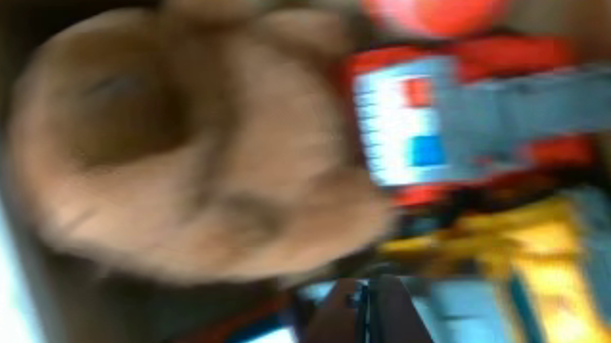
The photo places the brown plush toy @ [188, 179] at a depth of 172 mm.
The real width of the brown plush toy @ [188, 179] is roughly 93 mm.
